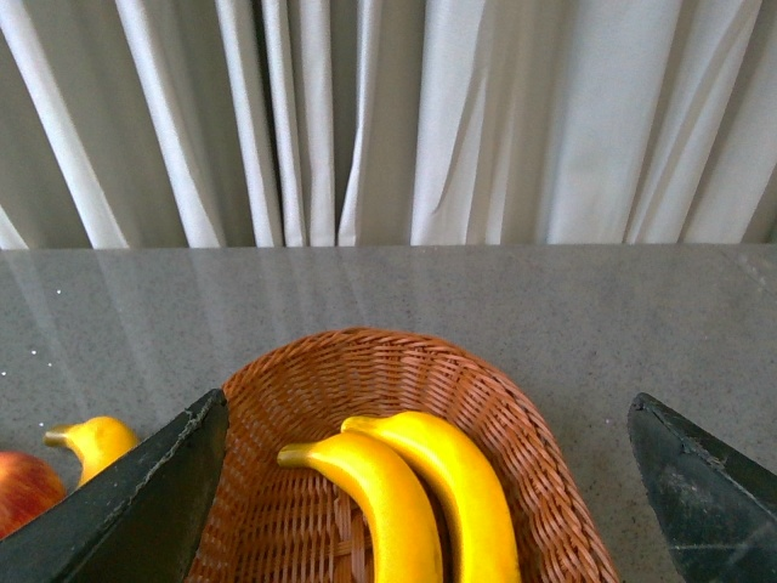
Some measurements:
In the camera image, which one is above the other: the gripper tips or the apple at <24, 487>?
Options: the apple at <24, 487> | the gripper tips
the gripper tips

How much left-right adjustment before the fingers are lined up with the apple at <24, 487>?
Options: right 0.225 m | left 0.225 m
left 0.225 m

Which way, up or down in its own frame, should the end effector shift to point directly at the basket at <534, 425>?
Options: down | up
down

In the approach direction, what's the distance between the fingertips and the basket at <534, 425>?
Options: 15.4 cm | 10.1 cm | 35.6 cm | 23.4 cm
15.4 cm

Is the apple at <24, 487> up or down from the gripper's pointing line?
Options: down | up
down

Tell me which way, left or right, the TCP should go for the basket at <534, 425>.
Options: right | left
right

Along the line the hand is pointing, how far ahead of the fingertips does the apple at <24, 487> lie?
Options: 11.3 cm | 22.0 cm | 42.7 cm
11.3 cm

